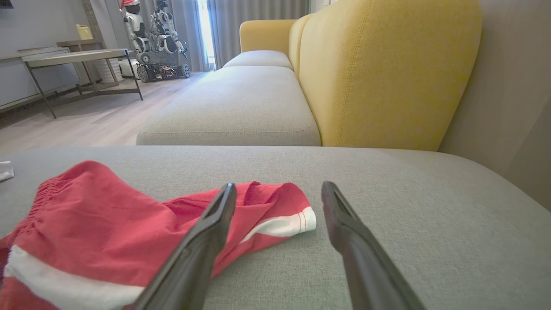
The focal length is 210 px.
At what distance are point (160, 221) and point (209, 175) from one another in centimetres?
14.9

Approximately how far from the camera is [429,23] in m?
0.41

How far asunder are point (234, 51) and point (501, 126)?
12.021 ft

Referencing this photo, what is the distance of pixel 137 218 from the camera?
0.620 feet

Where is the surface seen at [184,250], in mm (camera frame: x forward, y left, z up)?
(70, 30, -26)

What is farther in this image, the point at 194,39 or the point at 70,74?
the point at 194,39

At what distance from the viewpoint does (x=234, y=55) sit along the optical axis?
11.177 feet

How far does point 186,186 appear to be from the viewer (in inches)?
12.08

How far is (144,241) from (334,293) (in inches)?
6.54

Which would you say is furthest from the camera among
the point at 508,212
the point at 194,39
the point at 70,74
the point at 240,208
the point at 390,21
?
the point at 194,39

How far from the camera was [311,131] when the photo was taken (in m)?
0.64

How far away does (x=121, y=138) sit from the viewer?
53.98 inches

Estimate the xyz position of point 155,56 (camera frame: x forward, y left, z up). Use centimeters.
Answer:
(290.9, 168.4, 162.1)

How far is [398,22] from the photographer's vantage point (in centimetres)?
41.4

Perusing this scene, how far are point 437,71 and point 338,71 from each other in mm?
212

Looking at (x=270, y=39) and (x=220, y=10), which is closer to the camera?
(x=270, y=39)

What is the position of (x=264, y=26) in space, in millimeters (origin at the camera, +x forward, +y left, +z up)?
(2462, 136, 1713)

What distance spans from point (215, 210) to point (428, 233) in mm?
255

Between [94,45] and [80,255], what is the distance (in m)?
3.34

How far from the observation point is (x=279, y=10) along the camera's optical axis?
3085 mm

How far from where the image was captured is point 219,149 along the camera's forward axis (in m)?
0.43

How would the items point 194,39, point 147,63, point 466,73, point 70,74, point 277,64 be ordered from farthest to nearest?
point 194,39 > point 147,63 > point 70,74 > point 277,64 > point 466,73

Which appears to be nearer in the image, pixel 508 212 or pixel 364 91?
pixel 508 212
